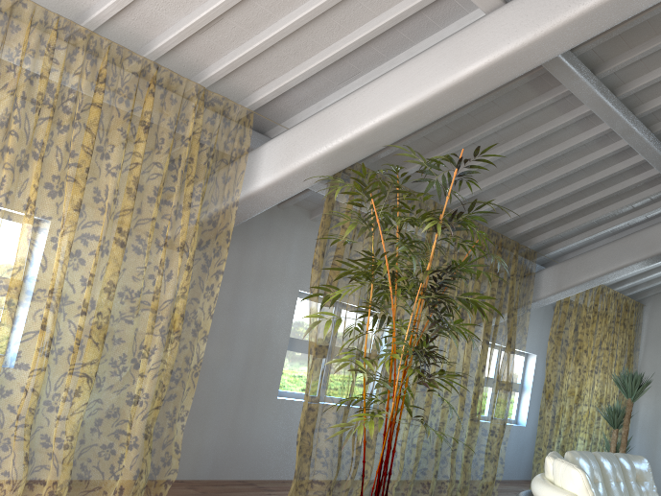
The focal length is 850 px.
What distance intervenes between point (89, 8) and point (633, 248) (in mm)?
5894

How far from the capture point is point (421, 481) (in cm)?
1099

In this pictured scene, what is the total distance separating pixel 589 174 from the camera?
301 inches

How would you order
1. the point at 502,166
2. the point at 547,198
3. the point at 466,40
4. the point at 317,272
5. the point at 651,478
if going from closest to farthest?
the point at 466,40
the point at 651,478
the point at 502,166
the point at 547,198
the point at 317,272

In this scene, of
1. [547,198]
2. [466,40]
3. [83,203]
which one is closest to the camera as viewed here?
[466,40]

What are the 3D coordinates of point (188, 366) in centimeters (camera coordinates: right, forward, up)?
(-156, 959, -131)

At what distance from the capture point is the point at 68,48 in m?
9.87

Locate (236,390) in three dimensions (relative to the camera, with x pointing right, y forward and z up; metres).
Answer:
(-0.74, 6.89, -1.14)

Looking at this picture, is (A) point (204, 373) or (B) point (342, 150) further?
(A) point (204, 373)

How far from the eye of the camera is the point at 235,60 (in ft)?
17.0

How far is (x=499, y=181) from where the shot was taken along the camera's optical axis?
24.1 ft

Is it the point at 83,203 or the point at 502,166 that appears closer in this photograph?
the point at 502,166

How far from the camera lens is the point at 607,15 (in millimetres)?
4483

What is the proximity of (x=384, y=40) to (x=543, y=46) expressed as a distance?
3.63 feet

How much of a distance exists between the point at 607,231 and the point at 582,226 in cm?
43

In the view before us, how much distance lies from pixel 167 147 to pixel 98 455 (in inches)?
140

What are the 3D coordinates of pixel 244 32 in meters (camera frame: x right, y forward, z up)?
(-0.51, 5.05, 1.28)

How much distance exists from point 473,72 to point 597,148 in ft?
9.28

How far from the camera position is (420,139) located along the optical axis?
6.56 metres

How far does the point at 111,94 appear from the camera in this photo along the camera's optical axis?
401 inches

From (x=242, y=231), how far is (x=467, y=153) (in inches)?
76.2

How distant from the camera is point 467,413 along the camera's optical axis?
1192cm

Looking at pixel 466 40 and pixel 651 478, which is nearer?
pixel 466 40
